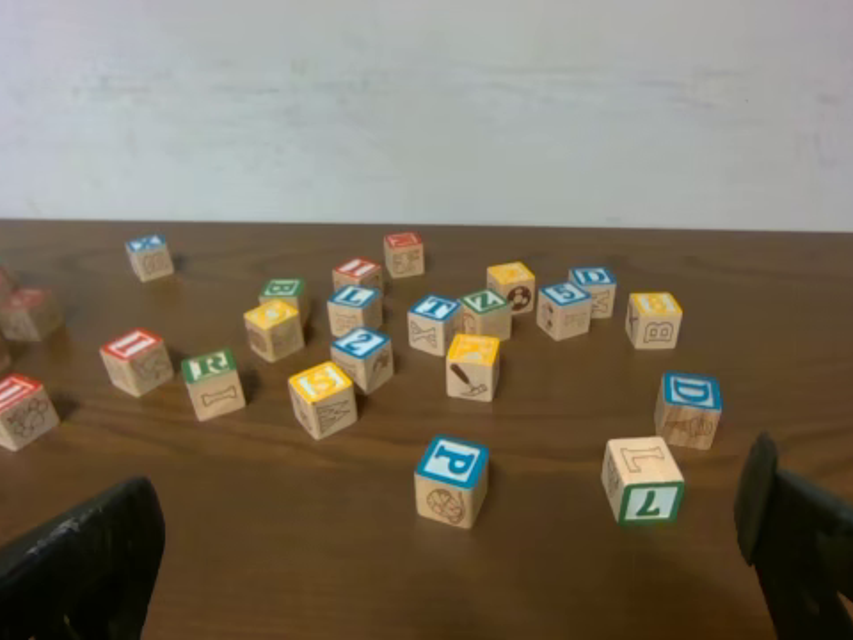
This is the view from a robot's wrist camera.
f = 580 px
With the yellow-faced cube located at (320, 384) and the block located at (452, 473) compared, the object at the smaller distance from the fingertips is the block.
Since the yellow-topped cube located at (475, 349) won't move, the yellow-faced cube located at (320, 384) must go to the right in the image to meet it.
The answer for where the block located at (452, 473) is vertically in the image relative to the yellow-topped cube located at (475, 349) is down.
